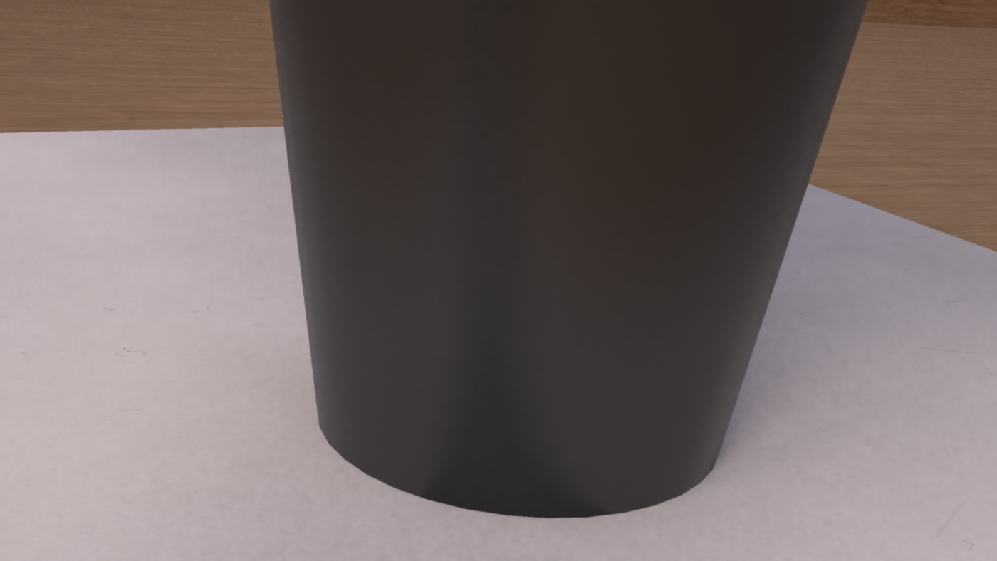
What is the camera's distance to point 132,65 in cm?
208.0

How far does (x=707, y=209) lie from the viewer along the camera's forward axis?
134 millimetres

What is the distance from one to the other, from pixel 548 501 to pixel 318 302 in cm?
3.7

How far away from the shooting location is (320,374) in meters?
0.158

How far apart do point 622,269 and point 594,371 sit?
13 mm

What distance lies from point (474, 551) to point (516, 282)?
0.102 feet

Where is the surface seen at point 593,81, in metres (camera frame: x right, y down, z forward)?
(0.009, -0.020, 0.123)

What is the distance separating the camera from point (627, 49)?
0.401ft

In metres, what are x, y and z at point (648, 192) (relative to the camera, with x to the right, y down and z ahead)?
(0.016, -0.009, 0.130)

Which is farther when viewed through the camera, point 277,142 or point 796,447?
point 277,142

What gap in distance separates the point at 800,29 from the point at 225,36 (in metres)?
2.467

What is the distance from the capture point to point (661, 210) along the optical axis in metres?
0.132

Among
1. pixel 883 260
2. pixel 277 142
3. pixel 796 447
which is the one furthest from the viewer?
pixel 277 142

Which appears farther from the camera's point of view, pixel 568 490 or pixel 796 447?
pixel 796 447

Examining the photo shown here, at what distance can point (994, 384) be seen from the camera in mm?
203

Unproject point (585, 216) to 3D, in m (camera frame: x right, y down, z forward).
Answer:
(0.009, -0.007, 0.130)

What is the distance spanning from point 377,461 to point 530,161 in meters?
0.046

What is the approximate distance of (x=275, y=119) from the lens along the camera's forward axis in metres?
1.756

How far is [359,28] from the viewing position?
0.129 m

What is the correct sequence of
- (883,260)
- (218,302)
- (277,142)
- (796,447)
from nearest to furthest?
(796,447) < (218,302) < (883,260) < (277,142)

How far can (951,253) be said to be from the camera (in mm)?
279

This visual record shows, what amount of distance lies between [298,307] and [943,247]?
0.155 metres

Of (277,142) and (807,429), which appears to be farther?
(277,142)
